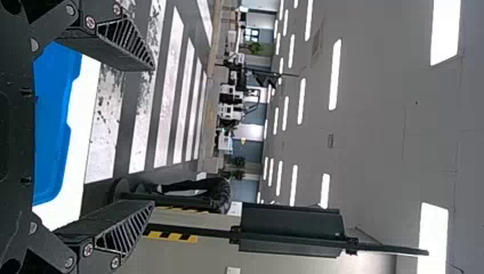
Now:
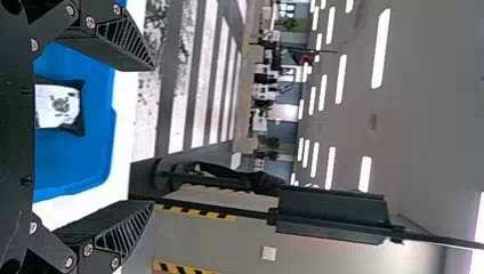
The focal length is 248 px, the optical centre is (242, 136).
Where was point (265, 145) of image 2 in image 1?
[231, 164]
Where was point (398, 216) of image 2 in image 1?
[356, 230]
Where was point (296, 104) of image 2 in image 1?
[261, 124]
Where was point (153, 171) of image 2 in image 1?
[111, 193]
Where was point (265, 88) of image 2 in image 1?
[230, 108]
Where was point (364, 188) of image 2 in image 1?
[324, 205]
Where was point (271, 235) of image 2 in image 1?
[234, 254]
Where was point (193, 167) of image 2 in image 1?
[155, 187]
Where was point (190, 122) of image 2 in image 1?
[152, 141]
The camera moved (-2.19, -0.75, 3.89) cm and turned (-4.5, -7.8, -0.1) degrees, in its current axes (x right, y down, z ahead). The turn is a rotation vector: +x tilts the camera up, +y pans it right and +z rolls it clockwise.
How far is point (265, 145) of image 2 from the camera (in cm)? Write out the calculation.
In image 1: (231, 164)
Lens distortion: small
Corrected for the turn = (231, 164) rotated by (4.5, 7.8, 0.1) degrees = (265, 144)
Shift in y = 144 − 145 = -1 px, too small to triangulate
Estimated depth ≈ 1190.9 cm
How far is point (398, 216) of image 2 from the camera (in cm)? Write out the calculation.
In image 1: (356, 230)
Lens distortion: small
Corrected for the turn = (356, 230) rotated by (4.5, 7.8, 0.1) degrees = (396, 215)
Shift in x = 396 − 398 = -2 px, too small to triangulate
Estimated depth ≈ 285.7 cm
